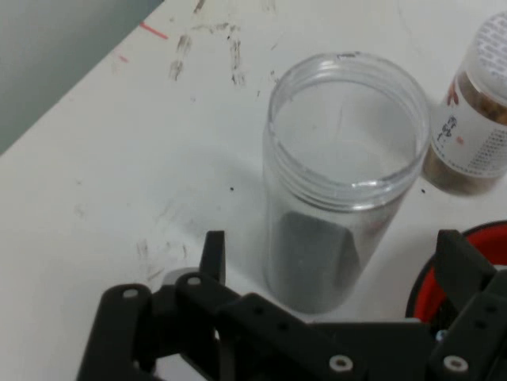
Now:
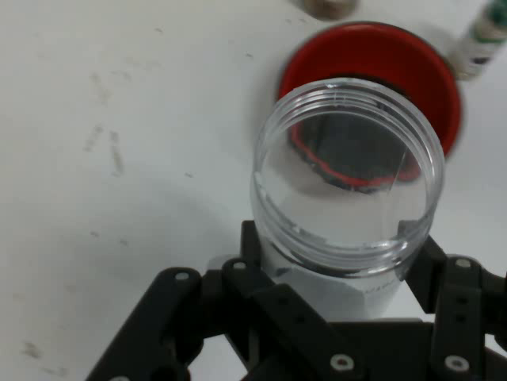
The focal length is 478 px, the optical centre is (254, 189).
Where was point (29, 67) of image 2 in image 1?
[62, 229]
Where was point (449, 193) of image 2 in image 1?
out of view
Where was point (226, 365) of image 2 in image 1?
out of view
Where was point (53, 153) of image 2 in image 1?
[70, 362]
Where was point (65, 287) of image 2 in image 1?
out of view
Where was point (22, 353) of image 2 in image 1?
out of view
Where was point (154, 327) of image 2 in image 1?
on the gripper
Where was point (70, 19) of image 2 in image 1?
[123, 169]
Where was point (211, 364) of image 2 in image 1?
out of view
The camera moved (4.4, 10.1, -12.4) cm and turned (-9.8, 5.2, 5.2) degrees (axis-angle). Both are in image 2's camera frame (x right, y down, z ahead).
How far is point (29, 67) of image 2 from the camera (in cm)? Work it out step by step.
Same point in image 1: (62, 229)
Lens distortion: small
With the camera's turn undone = (62, 229) rotated by (9.8, -5.2, -5.2) degrees = (11, 167)
Parallax in y = 167 - 67 = 100 px
Pixels from centre = 167 - 189 = -22 px
Depth = (focal length * move down - pixels from centre * move ahead) / parallax = (478 * 10.1 - (-22) * (-12.4)) / 100 = (4827.8 - 272.8) / 100 = 4555 / 100 = 45.5 cm
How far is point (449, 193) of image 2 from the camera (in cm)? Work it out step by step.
Same point in image 1: out of view, so can't triangulate
Estimated depth ≈ 43.5 cm
